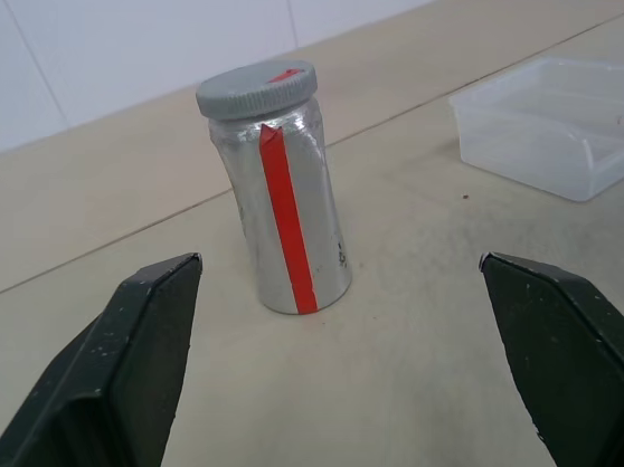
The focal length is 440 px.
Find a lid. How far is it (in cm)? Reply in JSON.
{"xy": [256, 87], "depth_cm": 15.5}
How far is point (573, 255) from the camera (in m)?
0.197
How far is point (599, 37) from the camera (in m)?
0.460
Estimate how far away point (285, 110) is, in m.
0.161
